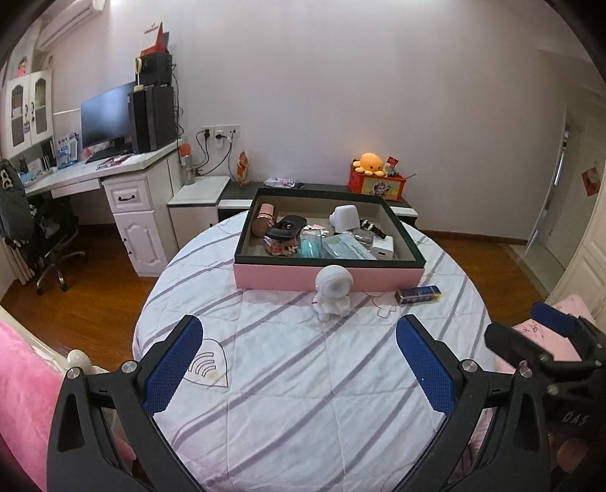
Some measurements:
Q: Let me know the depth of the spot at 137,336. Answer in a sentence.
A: Measured from the camera, the spot at 137,336 is 264 millimeters away.
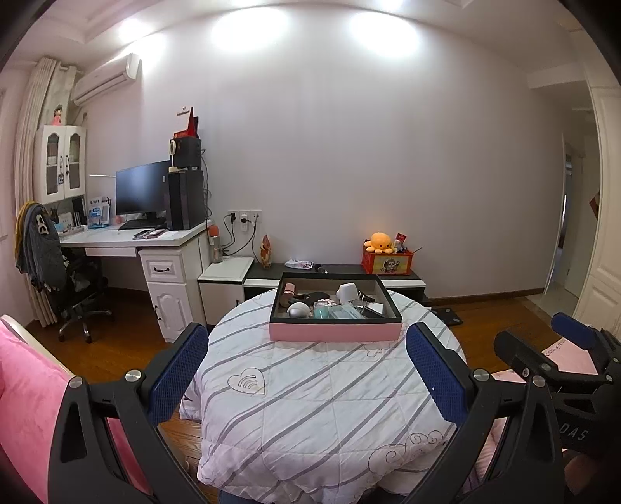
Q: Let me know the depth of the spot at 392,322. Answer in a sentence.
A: Measured from the camera, the spot at 392,322 is 469 millimeters away.
